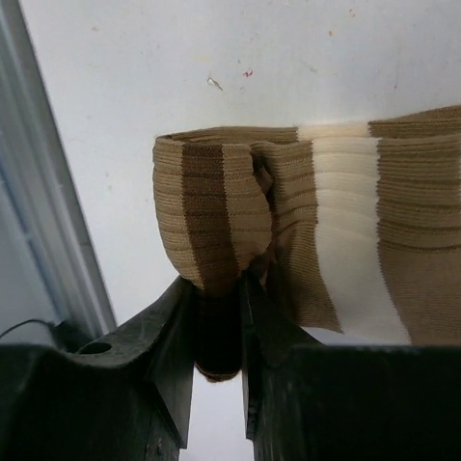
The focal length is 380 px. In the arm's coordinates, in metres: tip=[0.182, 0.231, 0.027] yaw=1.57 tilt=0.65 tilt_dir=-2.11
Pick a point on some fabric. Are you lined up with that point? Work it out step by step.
Fabric: at (389, 227)
Where the gripper would land if lowered vertically: (245, 252)
Gap right in the image ≈ 0.055 m
Gap up in the image ≈ 0.034 m
Image right, in the arm's axes = (cos(yaw), sin(yaw)) = (cos(1.57), sin(1.57)) = (0.001, 1.000)
Image up, in the arm's axes = (-sin(yaw), cos(yaw)) = (-1.000, 0.001)
Move = gap right × image right + gap up × image up = 0.055 × (0.001, 1.000) + 0.034 × (-1.000, 0.001) = (-0.034, 0.055) m
Target = tip + move = (0.182, 0.231) + (-0.034, 0.055) = (0.148, 0.286) m
Length of the move = √((-0.034)² + 0.055²) = 0.065 m
Lined up (within 0.02 m)? 0.065 ≥ 0.02, so no
